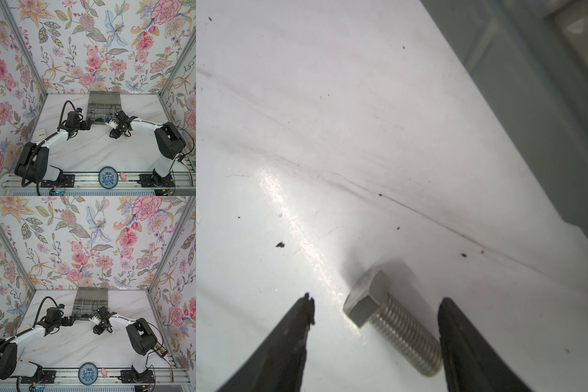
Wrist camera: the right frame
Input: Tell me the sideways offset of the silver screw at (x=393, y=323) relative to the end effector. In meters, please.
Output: About 0.01 meters right, I think.
